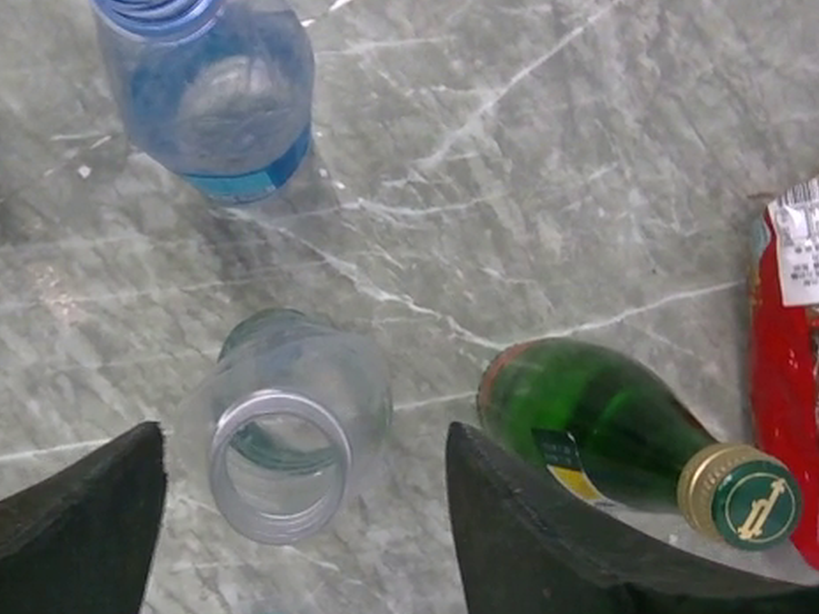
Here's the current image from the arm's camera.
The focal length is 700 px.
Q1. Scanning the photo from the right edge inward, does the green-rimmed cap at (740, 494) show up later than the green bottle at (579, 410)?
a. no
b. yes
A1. a. no

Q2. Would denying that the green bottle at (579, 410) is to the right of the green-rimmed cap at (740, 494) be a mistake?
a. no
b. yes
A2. a. no

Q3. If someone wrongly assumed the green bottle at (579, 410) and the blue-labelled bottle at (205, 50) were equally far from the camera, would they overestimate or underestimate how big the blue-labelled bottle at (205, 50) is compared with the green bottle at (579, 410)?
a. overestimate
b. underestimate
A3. a. overestimate

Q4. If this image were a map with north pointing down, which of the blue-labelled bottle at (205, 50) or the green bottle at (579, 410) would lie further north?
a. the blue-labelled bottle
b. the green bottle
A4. b. the green bottle

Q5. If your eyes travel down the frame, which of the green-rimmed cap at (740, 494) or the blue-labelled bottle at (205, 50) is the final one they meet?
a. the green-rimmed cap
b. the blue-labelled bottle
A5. a. the green-rimmed cap

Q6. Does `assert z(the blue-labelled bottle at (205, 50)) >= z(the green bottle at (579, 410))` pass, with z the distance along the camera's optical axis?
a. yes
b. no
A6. b. no

